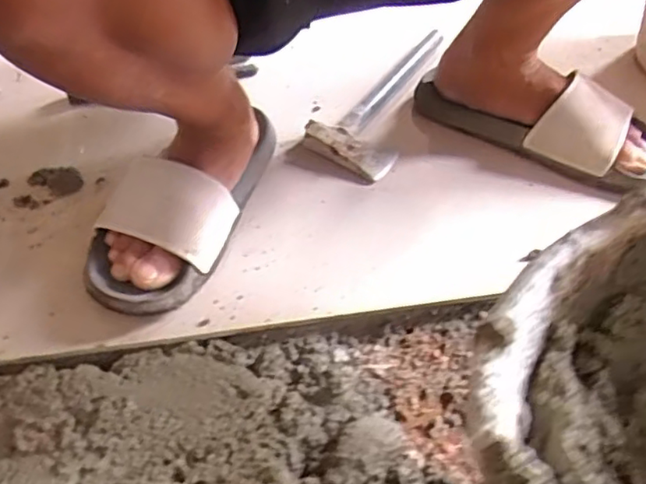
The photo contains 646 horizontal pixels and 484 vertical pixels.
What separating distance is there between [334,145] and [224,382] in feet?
0.903

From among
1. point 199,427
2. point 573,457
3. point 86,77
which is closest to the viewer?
point 573,457

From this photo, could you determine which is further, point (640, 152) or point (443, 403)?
point (640, 152)

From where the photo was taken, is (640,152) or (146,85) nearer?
(146,85)

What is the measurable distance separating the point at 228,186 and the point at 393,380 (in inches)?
8.64

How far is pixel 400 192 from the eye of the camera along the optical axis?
0.607 meters

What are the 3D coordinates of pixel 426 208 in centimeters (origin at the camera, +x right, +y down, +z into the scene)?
(9.7, -3.1, 58.7)

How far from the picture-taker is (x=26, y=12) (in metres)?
0.261

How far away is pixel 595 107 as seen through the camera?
59.7cm

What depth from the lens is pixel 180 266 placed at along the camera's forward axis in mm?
506

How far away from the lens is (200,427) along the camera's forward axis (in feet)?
1.432

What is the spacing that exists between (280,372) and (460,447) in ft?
0.477

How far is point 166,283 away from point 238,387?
4.14 inches

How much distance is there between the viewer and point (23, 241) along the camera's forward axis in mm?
556

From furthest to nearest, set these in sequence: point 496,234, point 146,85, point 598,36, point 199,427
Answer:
point 598,36 → point 496,234 → point 199,427 → point 146,85

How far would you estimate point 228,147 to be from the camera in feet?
1.785

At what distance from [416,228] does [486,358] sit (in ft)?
0.914

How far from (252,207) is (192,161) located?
78mm

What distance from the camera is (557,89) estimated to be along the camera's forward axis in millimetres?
608

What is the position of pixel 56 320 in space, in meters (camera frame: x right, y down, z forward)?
(-0.214, 0.064, 0.494)

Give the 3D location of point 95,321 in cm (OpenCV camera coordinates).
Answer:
(-18.3, 6.4, 49.4)

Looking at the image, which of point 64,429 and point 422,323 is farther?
point 422,323

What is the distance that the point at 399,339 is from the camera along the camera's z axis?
51.5 cm
